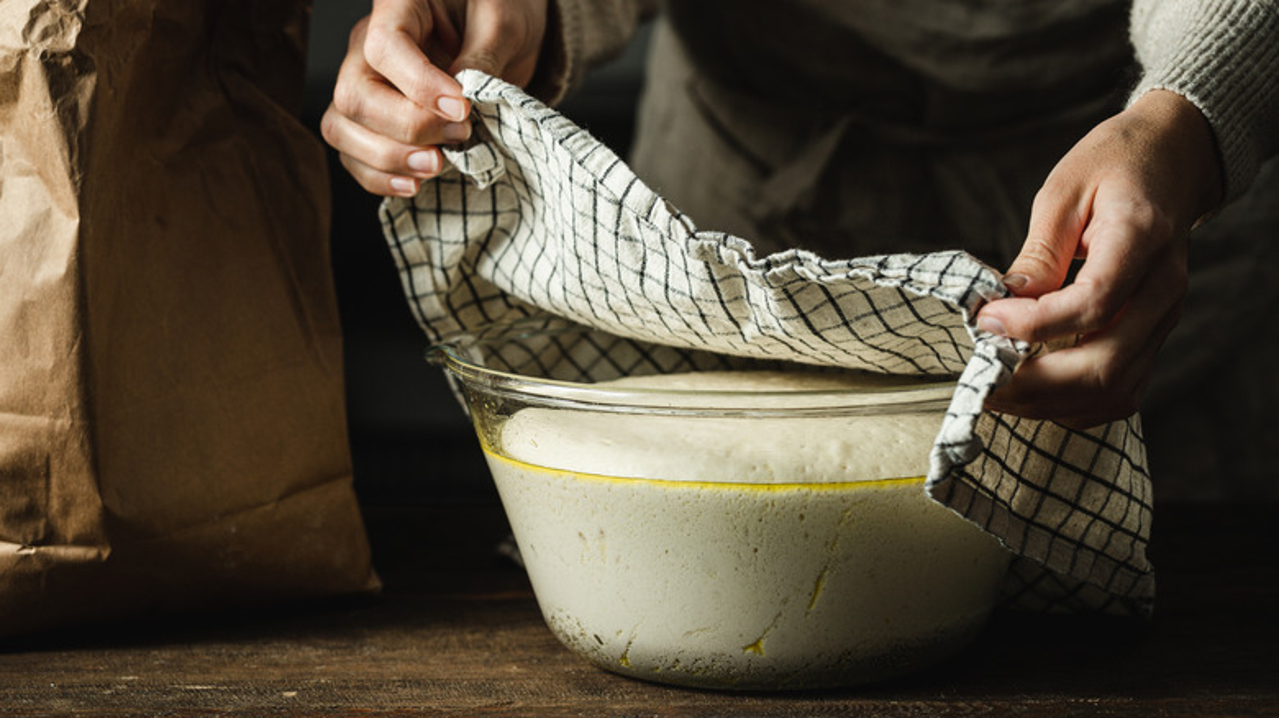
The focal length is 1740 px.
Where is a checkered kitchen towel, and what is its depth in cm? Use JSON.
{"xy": [769, 307], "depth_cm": 70.6}
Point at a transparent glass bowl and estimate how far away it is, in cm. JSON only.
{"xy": [720, 512], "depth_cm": 71.4}
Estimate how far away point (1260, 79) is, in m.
0.766
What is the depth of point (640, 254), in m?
0.740
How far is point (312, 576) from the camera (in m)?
0.860
